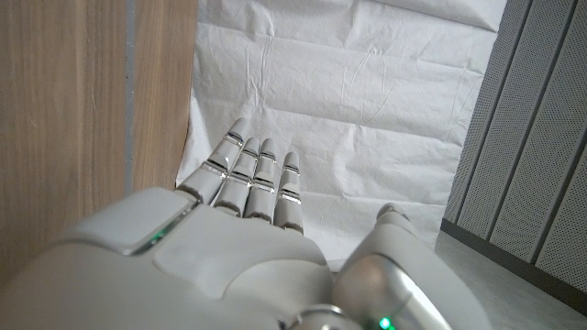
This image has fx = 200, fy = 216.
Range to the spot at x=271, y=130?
around 0.615 meters
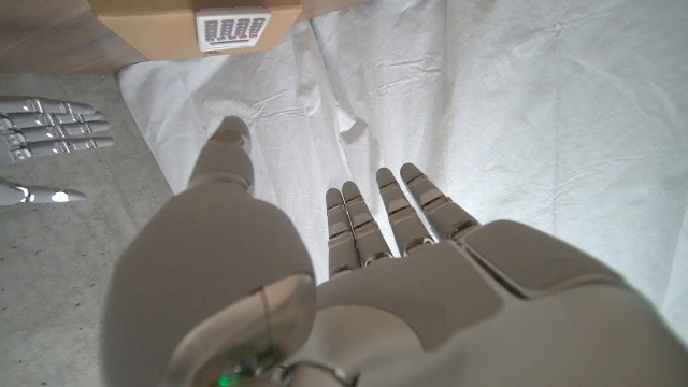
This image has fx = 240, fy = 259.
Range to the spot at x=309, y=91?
around 0.660 meters
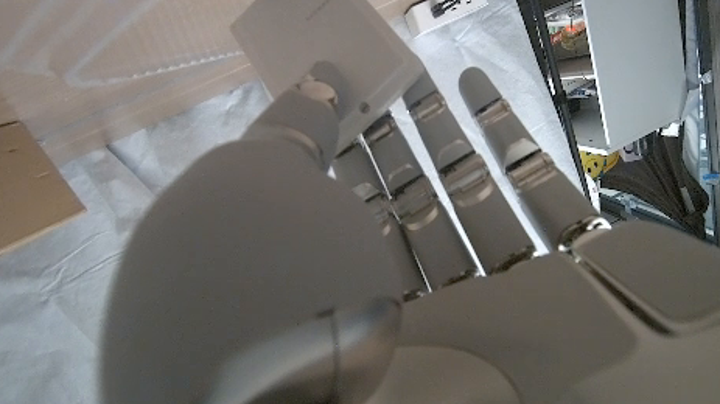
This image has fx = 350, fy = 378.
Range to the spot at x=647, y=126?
around 1.577 meters
